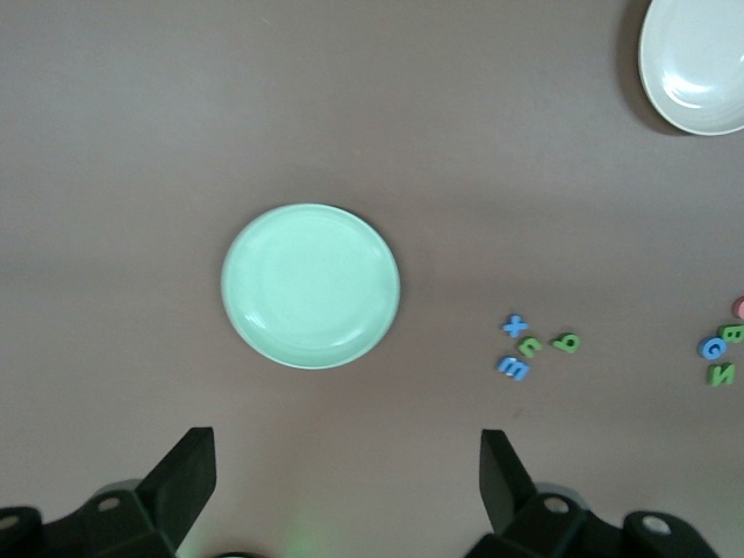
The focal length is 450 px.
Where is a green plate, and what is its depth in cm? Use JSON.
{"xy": [310, 281], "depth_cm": 54.1}
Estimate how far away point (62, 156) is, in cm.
48.5
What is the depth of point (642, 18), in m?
0.493
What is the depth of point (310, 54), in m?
0.477
